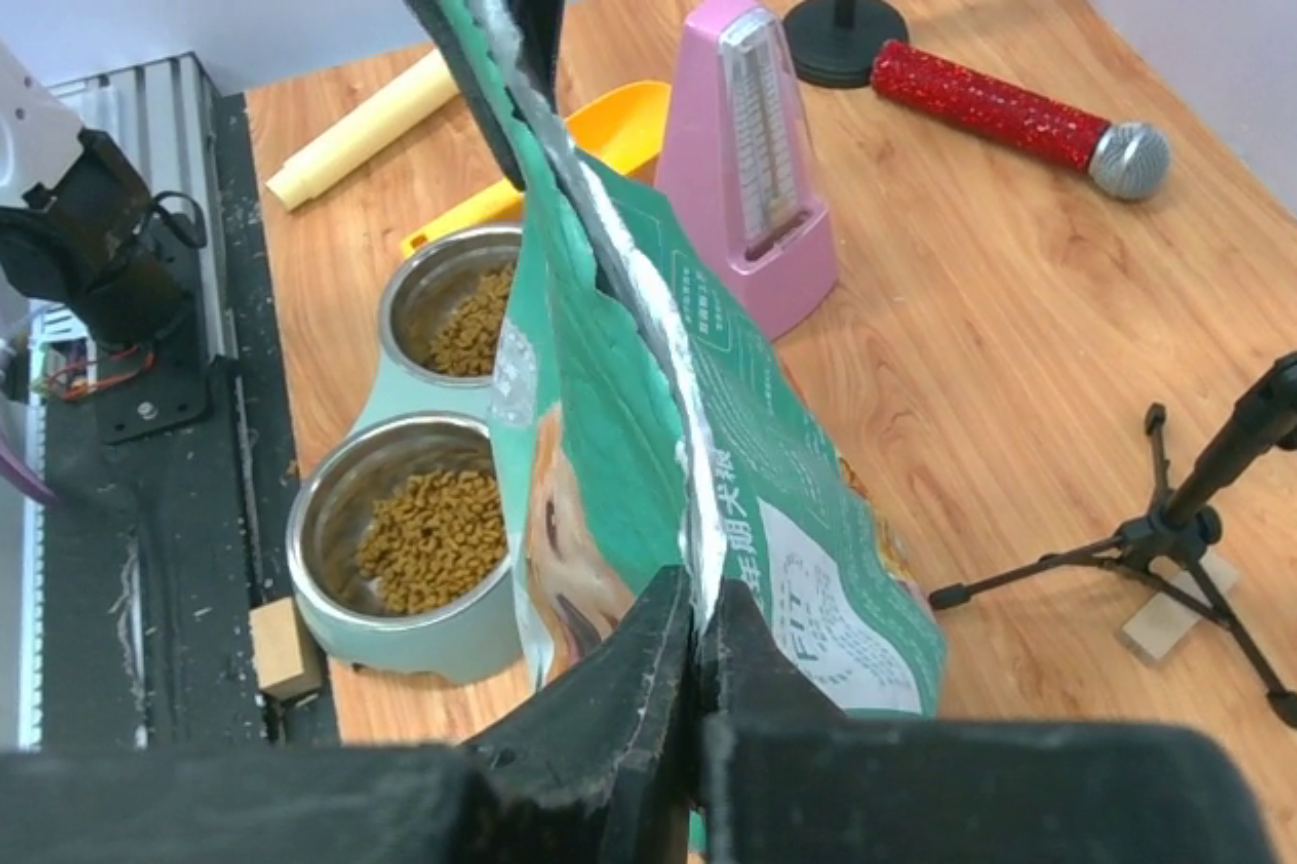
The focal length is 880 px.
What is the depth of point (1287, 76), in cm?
59.6
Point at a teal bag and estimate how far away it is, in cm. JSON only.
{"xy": [667, 460], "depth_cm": 15.7}
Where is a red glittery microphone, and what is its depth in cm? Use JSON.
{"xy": [1121, 152], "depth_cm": 60.5}
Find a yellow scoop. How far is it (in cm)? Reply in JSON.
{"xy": [612, 124], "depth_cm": 64.9}
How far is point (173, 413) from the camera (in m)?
0.574
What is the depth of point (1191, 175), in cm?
65.1
